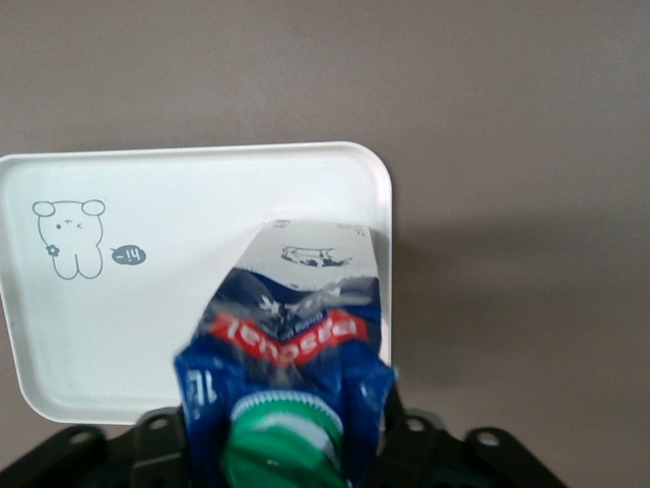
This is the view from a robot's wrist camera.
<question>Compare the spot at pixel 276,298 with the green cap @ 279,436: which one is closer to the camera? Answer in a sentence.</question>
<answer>That would be the green cap @ 279,436.</answer>
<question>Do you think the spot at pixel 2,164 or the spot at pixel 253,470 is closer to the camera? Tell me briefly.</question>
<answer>Closer: the spot at pixel 253,470</answer>
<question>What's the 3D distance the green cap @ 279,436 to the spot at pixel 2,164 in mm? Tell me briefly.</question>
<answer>Just about 332mm.</answer>
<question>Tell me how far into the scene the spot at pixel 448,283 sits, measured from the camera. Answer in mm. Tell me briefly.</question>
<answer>291mm.</answer>
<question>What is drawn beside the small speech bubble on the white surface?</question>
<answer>A cute cartoon animal</answer>
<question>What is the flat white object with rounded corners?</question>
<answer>A tray</answer>
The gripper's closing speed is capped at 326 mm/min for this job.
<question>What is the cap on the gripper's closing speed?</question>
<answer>The gripper's closing speed is capped at 326 mm/min.</answer>
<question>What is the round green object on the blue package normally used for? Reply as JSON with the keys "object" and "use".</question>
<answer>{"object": "green cap", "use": "closing and resealing the package"}</answer>
